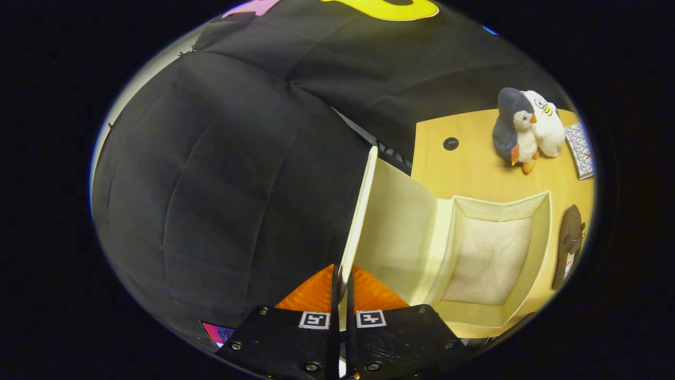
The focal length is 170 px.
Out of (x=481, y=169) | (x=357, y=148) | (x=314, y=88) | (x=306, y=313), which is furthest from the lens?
(x=357, y=148)

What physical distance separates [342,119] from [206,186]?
67.7 cm

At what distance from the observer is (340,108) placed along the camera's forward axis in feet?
2.419

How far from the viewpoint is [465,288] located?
259mm

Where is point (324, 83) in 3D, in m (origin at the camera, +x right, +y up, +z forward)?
(-0.084, 0.548, 0.580)

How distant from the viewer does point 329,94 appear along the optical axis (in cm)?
64.8

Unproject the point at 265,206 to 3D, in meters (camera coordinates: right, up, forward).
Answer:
(-0.294, -0.040, 0.602)

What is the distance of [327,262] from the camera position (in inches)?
31.12

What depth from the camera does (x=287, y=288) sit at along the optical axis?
65.8 centimetres

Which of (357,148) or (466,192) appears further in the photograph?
(357,148)

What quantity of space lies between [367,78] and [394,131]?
0.360 metres

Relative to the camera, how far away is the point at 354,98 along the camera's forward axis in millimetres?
639

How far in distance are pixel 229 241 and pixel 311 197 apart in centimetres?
39.4

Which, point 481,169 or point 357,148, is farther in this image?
point 357,148

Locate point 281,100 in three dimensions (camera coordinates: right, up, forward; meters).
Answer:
(-0.258, 0.457, 0.575)

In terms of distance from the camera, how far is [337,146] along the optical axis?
76.6 cm

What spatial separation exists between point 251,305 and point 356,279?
0.768 metres

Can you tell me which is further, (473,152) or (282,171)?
(282,171)

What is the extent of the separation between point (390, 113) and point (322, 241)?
73.7 cm

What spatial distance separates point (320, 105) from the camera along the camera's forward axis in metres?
0.684

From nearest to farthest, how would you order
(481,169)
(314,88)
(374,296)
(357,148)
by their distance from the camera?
(374,296), (481,169), (314,88), (357,148)

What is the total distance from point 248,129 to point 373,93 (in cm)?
51.6

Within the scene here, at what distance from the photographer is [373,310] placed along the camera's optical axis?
0.077 meters
